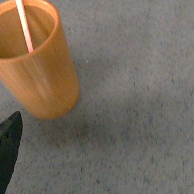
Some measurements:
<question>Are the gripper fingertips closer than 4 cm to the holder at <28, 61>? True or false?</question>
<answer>False</answer>
